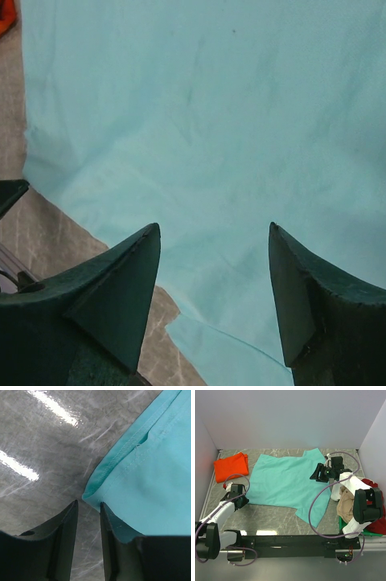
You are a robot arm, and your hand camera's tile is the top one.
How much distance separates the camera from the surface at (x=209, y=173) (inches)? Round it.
11 inches
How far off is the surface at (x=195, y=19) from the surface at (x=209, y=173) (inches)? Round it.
5 inches
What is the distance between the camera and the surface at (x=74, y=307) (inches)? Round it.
3 inches
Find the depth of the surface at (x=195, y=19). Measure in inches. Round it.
10 inches
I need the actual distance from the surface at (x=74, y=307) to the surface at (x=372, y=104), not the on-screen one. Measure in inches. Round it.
7 inches
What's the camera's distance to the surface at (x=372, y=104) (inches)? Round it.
7 inches
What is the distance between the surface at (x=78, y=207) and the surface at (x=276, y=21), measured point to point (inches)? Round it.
14 inches
